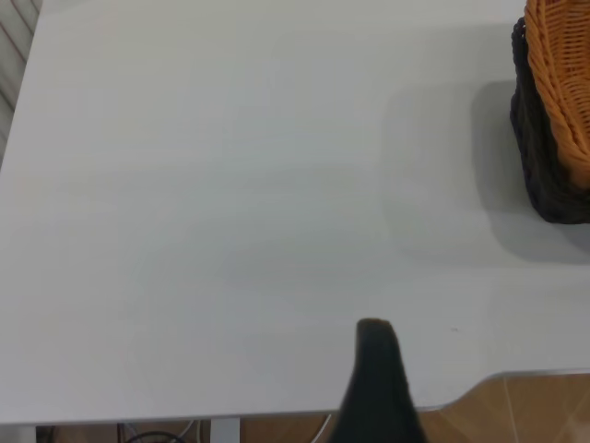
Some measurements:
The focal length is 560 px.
Estimate depth: pixel (188, 250). Measure in cm. A rough figure will do. 52 cm
Measure how far pixel (53, 385) and pixel (188, 250) are from each other. Measure in cm. A rough figure will do. 16 cm
When you look at this photo, can you tell me which of the two, pixel (86, 225) or pixel (508, 413), is positioned farther away from the camera that took it? pixel (508, 413)
So is pixel (344, 144) further from the camera than 81 cm, would you say? Write 1 for yes and 0 for no. 0
Depth of pixel (442, 338) from the viewer? Measure in cm. A rough figure will do. 48 cm
